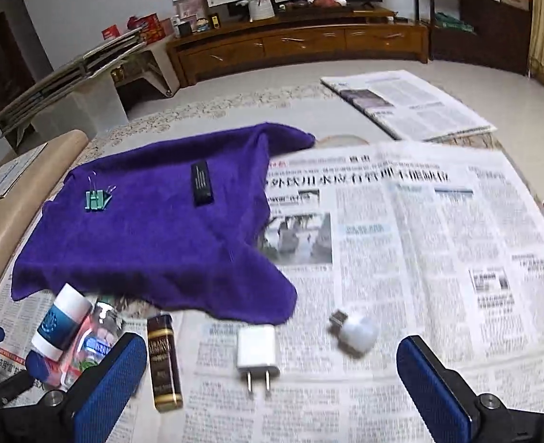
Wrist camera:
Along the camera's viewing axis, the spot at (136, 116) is 73.1 in out.
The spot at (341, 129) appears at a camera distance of 15.4 in.
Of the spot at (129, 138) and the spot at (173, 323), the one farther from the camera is the spot at (129, 138).
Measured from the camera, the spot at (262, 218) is 10.9 in away.
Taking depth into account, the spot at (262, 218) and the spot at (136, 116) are 78.7 in apart.
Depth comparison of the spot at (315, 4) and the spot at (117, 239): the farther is the spot at (315, 4).
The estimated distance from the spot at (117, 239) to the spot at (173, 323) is 5.6 in.
